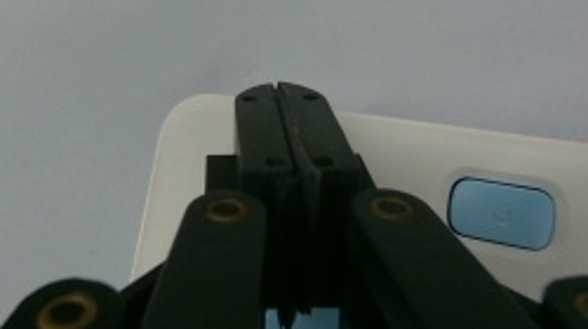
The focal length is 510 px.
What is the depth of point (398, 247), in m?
0.063
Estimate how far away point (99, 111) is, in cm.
16.2
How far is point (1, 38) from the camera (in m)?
0.181
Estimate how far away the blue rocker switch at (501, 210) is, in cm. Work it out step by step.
Physical size ≈ 1.1 cm
Endpoints: (495, 243), (507, 183)
Size in the image = √((507 - 495)² + (243 - 183)²) = 61 px
Depth = focal length · physical size / size in the image = 510 · 1.1 / 61 = 9.2 cm
